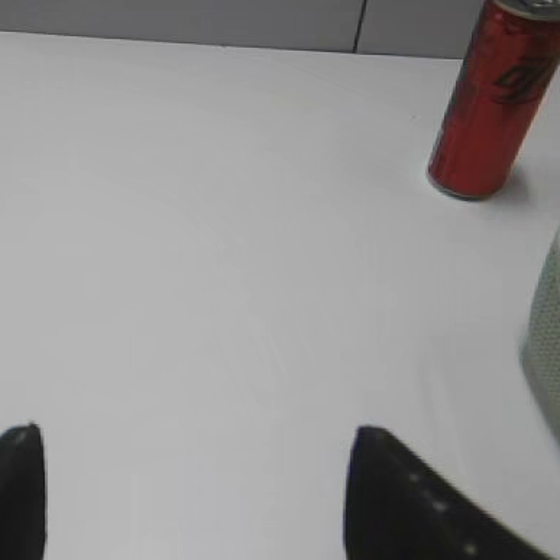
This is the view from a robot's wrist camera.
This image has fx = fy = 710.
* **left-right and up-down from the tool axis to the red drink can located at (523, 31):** 0.20 m right; 0.07 m up
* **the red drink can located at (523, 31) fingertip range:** 0.42 m
